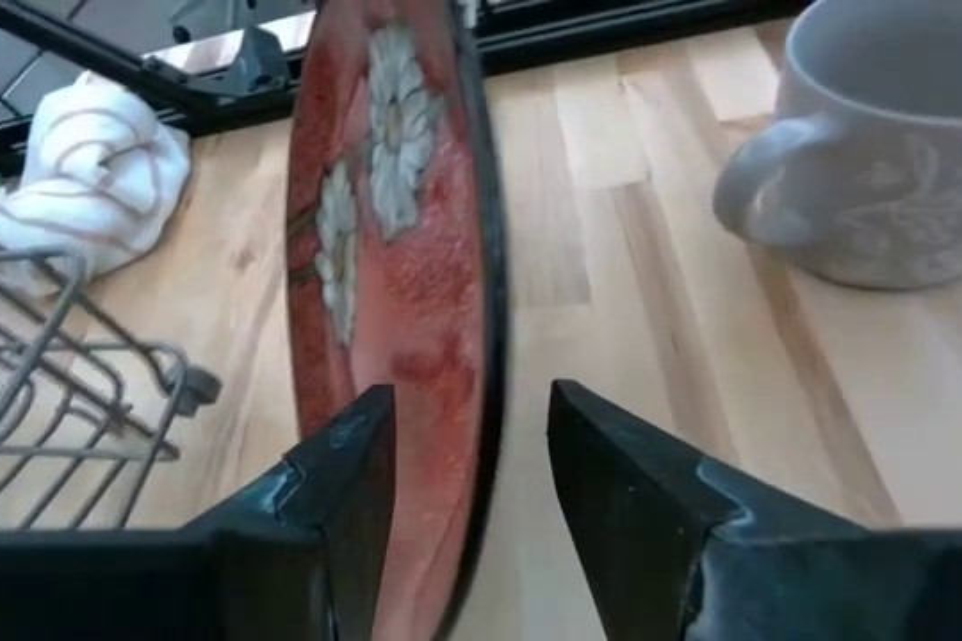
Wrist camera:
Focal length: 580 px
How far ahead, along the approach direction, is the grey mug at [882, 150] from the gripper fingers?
11.8 centimetres or so.
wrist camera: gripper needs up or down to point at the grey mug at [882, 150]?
Up, in its own frame.
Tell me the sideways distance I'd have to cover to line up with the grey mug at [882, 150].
It's 15.8 centimetres to the right.
